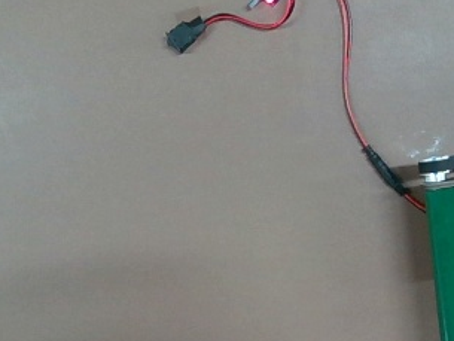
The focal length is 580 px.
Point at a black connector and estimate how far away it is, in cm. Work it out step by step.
Location: (180, 37)
Edges: (170, 46), (202, 20)
Span in the image = sqrt((202 - 170)^2 + (46 - 20)^2) = 41 px
True span ≈ 3.9 cm
Depth = focal length * true span / span in the image = 580 * 3.9 / 41 = 55.2 cm
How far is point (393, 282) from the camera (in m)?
0.583
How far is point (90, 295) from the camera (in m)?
0.594
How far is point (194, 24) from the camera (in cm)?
53.6
